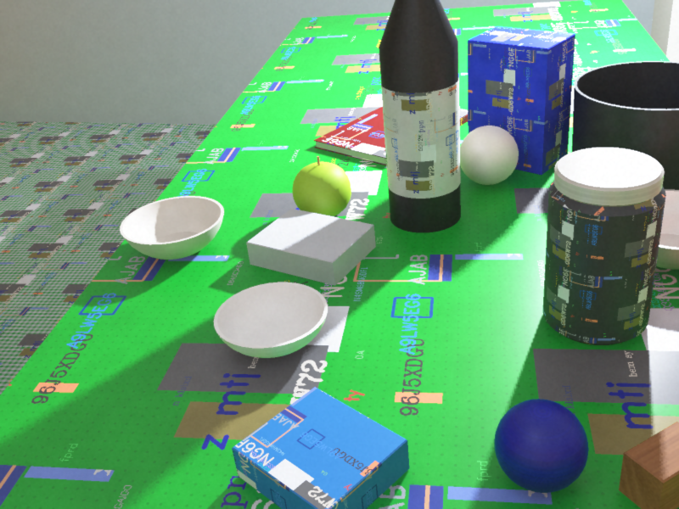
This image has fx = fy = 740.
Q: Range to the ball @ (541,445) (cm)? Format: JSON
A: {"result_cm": 43.9}
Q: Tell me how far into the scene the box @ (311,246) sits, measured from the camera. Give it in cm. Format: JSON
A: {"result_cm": 71.7}
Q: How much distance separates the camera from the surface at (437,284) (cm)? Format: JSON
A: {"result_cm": 68.7}
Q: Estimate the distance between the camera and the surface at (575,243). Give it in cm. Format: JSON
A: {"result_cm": 54.9}
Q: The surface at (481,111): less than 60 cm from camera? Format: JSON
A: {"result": false}
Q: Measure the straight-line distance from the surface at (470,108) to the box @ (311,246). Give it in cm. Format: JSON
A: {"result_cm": 30.2}
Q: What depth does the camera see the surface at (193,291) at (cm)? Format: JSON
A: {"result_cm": 71.7}
